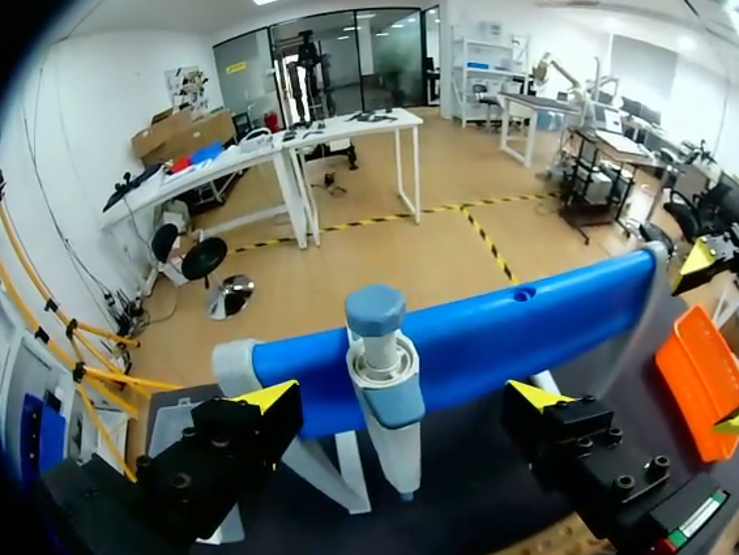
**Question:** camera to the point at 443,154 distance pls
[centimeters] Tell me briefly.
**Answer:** The point at 443,154 lies at roughly 279.3cm from the camera.

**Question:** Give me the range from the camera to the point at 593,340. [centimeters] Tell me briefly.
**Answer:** Along the camera's viewing axis, the point at 593,340 is 14.1cm out.

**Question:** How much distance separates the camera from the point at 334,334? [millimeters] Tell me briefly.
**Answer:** In this image, the depth of the point at 334,334 is roughly 121mm.

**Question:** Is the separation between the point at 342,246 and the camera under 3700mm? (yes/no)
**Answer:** yes

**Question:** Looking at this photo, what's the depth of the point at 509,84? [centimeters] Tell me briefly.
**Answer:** Looking through the camera, the point at 509,84 is about 320.8cm away.

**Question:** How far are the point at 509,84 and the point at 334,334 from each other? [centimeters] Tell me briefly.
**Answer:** Going straight from the point at 509,84 to the point at 334,334 covers 490.9cm.

